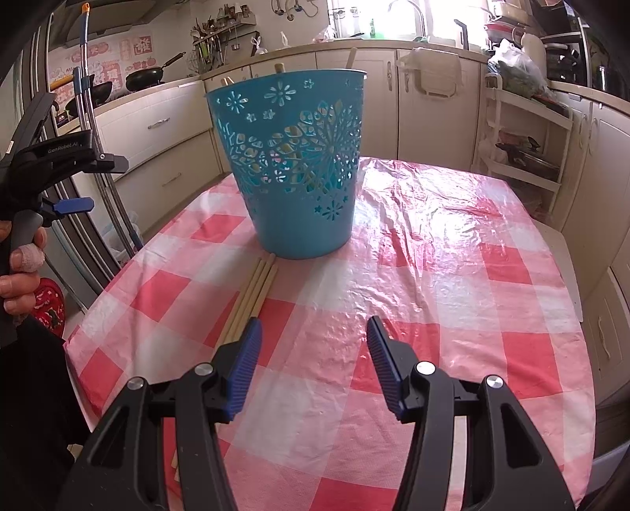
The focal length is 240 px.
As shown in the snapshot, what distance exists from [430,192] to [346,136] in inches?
7.94

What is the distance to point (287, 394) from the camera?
0.431 feet

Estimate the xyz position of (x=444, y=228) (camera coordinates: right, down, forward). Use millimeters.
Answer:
(145, -39, 241)

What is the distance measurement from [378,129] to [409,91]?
246 mm

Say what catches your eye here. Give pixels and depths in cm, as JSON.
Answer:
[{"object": "turquoise perforated plastic bucket", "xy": [291, 164], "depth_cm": 15.9}, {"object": "pink checked tablecloth", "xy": [453, 275], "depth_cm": 18.9}]

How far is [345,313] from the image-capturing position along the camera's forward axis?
6.89 inches

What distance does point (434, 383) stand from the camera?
0.067 meters

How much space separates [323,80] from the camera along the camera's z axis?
121 millimetres

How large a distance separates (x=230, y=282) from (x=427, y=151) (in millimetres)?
1084

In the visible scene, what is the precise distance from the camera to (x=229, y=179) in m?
0.394

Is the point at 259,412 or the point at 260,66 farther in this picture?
the point at 260,66

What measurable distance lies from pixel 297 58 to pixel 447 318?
48.64 inches

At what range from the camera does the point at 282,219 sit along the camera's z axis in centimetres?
19.5

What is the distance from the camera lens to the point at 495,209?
0.857ft

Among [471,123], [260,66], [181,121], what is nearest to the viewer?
[471,123]

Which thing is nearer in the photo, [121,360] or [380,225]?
[121,360]

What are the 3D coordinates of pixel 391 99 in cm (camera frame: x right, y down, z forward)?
(33.7, -72.2, 84.7)

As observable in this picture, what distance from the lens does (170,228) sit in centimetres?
29.2
